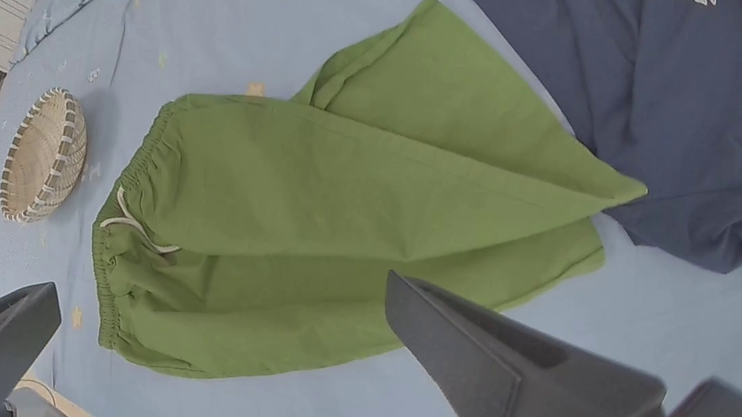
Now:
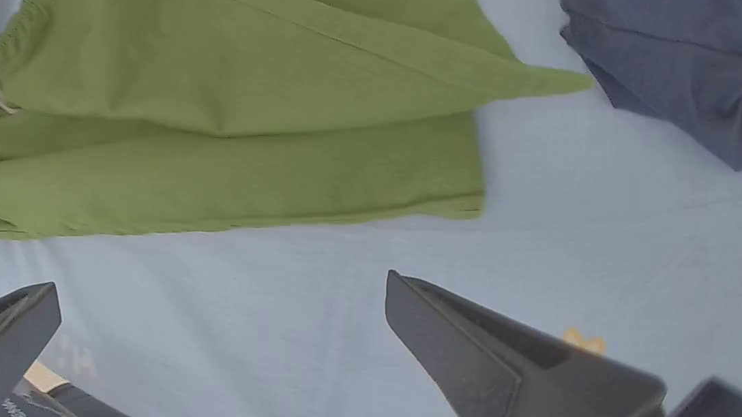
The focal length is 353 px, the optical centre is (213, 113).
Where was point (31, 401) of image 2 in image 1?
out of view
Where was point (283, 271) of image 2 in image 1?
[405, 377]
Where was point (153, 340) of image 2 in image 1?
out of view
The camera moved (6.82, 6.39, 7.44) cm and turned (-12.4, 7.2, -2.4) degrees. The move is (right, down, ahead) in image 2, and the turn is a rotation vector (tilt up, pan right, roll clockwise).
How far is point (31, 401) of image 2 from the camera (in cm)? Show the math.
Same point in image 1: out of view, so can't triangulate
Estimated depth: about 24.1 cm
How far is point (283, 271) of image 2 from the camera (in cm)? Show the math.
Same point in image 1: (405, 377)
Lens distortion: too large to triangulate
Estimated depth: about 18.6 cm
